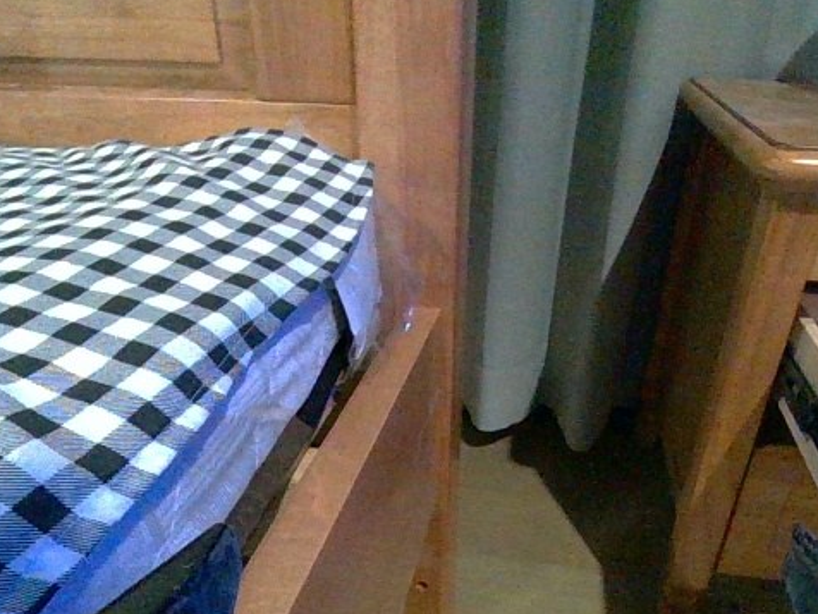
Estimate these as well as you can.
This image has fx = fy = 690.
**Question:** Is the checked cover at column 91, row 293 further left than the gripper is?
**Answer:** yes

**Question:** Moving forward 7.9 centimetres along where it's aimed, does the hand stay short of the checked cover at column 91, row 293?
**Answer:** yes

